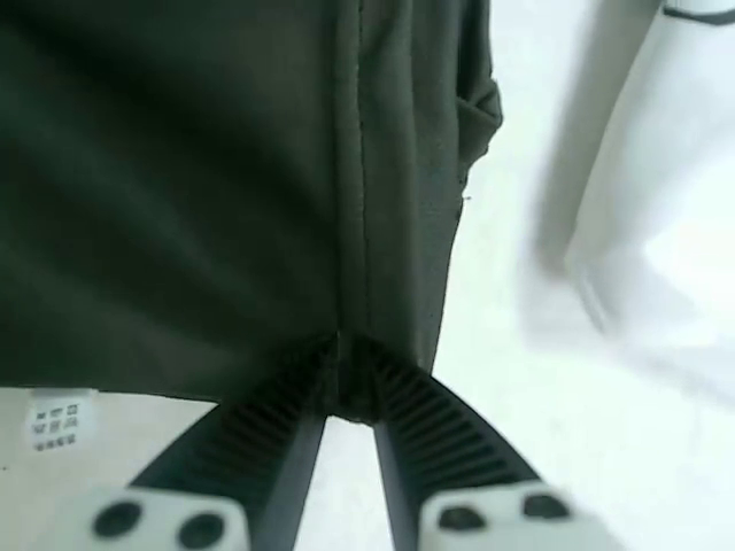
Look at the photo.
What distance separates pixel (693, 227) from the camera? I need it in centimetres.
Answer:
12 centimetres.
What's the length of the vector from pixel (678, 199) to pixel (507, 126)? I need it in centimetres.
Answer:
5 centimetres.
Is pixel (685, 31) in front of pixel (507, 126), as seen from the camera?
Answer:
Yes.
